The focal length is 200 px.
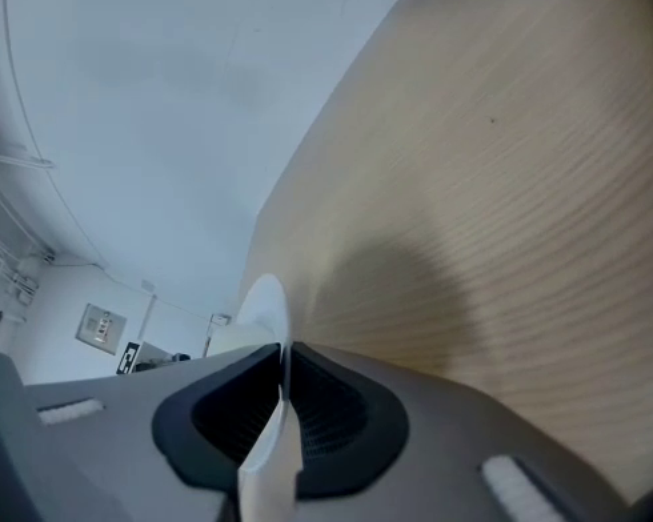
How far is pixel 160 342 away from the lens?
2.055 m

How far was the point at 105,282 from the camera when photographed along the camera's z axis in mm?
1786

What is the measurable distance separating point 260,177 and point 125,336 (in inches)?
114.22

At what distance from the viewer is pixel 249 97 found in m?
0.454

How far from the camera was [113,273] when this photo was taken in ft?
5.833

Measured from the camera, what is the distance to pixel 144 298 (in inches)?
82.03

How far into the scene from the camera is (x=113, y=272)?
5.687 ft

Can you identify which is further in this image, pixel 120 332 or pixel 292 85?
pixel 120 332

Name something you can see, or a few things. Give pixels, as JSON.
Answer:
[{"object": "tabletop", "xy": [531, 179]}]

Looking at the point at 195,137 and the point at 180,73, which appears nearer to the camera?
the point at 180,73

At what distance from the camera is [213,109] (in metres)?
0.471

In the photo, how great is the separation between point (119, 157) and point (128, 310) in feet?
8.173

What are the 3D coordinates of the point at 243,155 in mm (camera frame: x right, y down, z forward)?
(-293, -387, 631)

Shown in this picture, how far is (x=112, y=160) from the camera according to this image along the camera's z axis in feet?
1.785

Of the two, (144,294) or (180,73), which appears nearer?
(180,73)

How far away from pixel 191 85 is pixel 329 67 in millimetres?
413

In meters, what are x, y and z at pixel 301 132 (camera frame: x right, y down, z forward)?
(-0.065, -0.399, 0.553)

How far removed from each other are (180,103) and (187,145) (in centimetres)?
17.0
